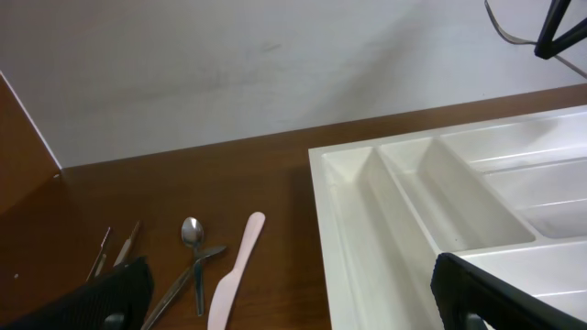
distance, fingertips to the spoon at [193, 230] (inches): 12.0
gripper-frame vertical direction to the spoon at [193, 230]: down
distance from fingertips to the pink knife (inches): 9.3
